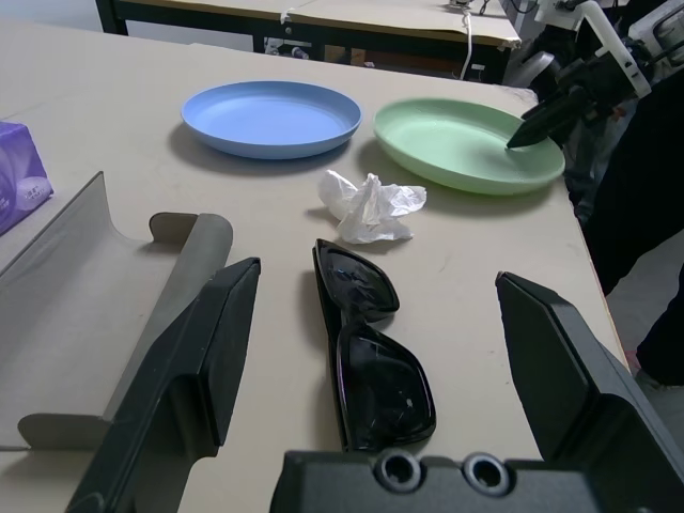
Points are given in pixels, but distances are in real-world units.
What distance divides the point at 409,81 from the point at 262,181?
1.339ft

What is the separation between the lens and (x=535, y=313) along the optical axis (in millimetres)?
102

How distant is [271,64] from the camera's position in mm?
683

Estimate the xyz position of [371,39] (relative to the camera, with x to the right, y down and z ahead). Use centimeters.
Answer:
(7.6, -58.9, 111.1)

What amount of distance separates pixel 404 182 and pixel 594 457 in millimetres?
347

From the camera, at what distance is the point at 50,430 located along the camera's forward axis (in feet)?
0.574

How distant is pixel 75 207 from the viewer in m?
0.241

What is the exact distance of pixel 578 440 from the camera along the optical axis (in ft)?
0.276

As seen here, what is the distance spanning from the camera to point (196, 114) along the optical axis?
1.469 ft

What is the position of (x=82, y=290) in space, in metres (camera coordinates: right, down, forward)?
(-0.159, 0.018, 0.256)

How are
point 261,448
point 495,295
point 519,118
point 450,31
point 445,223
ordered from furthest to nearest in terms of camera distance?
point 450,31 > point 519,118 > point 445,223 > point 495,295 > point 261,448

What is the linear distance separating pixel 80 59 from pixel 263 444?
26.17 inches

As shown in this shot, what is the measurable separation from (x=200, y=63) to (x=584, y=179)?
1.743m

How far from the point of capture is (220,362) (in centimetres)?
8.9

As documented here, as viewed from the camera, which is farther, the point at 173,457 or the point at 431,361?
the point at 431,361

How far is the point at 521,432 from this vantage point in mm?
214

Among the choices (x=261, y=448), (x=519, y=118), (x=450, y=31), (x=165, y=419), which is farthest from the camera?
(x=450, y=31)

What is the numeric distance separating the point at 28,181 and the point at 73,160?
85 mm

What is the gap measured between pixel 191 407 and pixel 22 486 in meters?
0.155

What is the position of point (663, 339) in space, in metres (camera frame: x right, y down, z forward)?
(0.755, 0.186, 0.983)

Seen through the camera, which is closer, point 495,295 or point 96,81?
point 495,295

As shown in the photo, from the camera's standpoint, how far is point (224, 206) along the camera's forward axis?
34.9 cm
